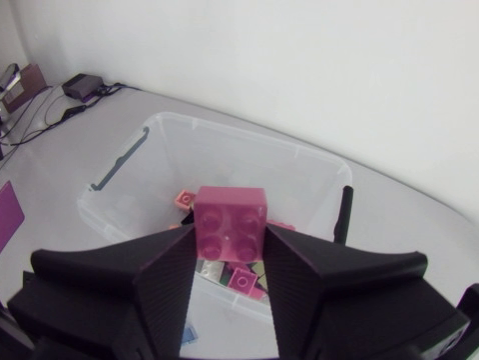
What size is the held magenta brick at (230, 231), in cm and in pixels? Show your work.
Physical size ≈ 3.4 cm
Edge pixels: (230, 187), (230, 261)
Size in the image = 261 - 187 = 74 px
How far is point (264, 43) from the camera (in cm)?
41.7
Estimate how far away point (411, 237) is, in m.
0.339
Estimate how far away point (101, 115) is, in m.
0.654
